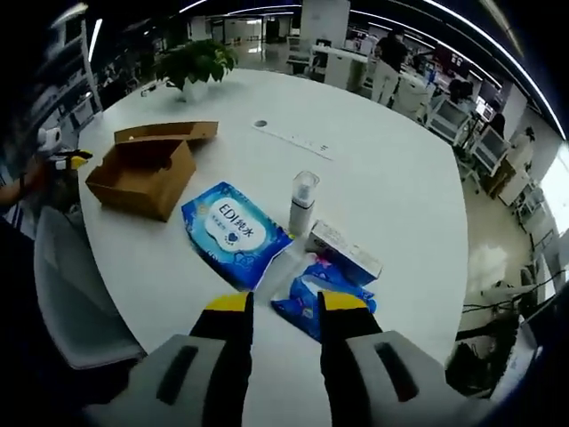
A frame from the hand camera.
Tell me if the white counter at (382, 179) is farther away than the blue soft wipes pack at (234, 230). yes
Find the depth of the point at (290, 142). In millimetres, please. Its depth is about 477 millimetres.
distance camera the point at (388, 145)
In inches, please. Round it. It's about 20 inches away.
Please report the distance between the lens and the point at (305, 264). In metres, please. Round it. Maybe 0.26 metres.
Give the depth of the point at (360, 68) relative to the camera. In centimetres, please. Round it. I'd say 226 centimetres.
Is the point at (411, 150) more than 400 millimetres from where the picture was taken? yes
